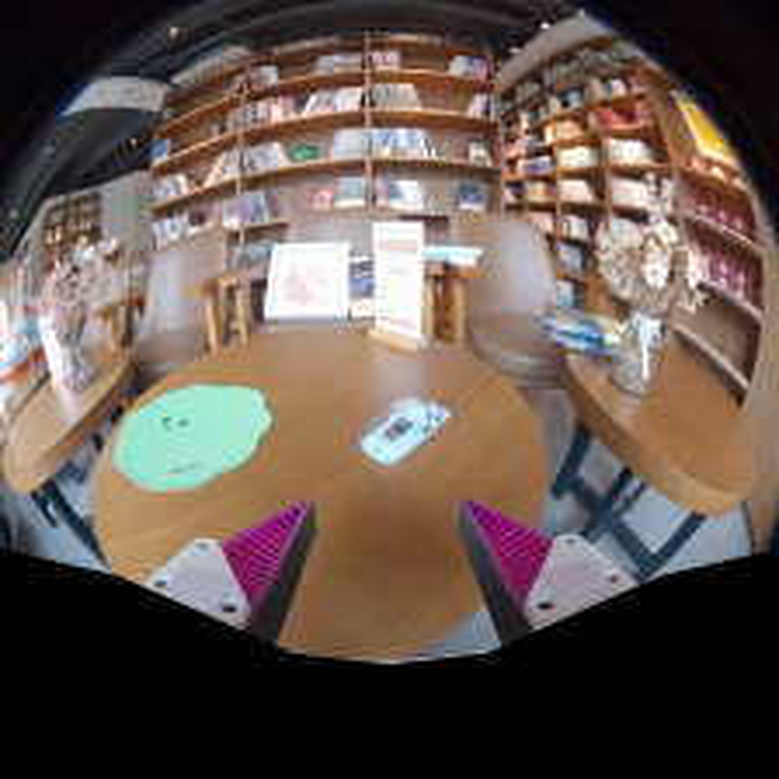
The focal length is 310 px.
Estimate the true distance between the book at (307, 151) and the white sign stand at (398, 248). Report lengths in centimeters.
190.6 cm

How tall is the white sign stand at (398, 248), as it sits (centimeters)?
20.4 cm

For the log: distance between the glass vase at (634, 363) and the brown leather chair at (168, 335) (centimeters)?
144.6 cm

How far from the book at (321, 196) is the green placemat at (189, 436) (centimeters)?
208.4 cm

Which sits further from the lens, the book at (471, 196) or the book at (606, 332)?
the book at (471, 196)

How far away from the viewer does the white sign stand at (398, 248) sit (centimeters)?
47.4 cm

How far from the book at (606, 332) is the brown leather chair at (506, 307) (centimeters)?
60.3 cm

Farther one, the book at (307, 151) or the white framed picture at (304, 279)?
the book

